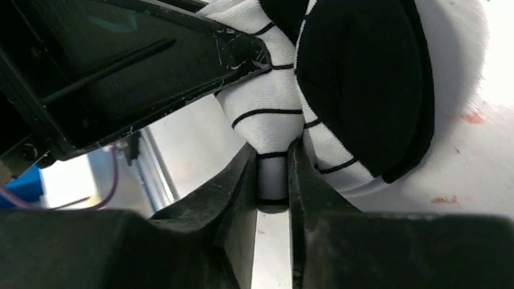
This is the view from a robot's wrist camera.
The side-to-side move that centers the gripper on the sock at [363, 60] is 2.8cm to the right.
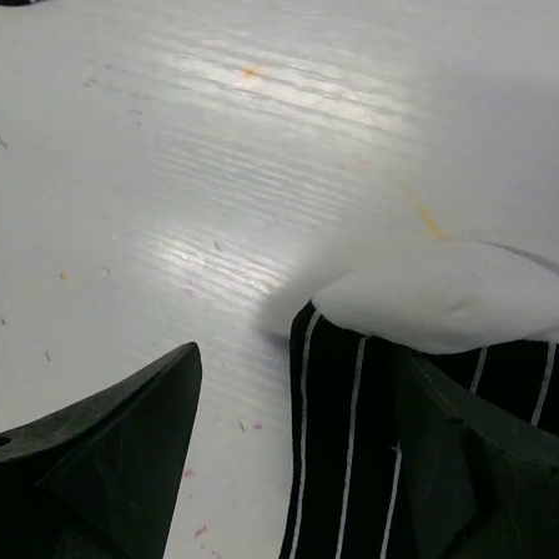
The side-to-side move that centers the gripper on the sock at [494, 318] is 5.8cm to the right.
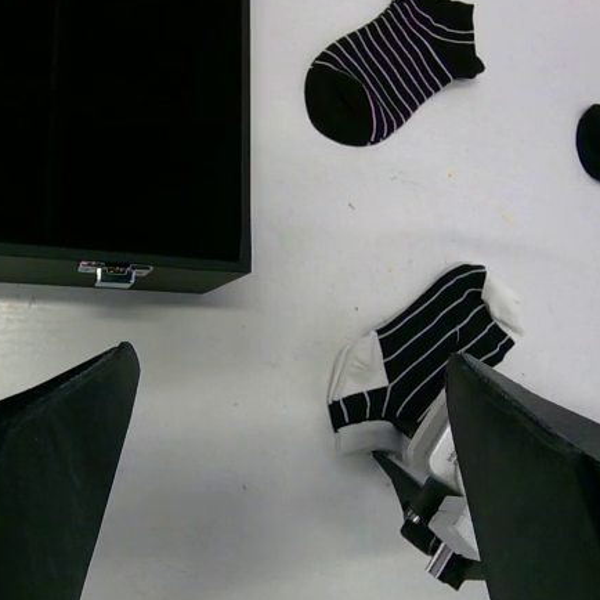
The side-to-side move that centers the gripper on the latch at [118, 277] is 8.5cm to the left.
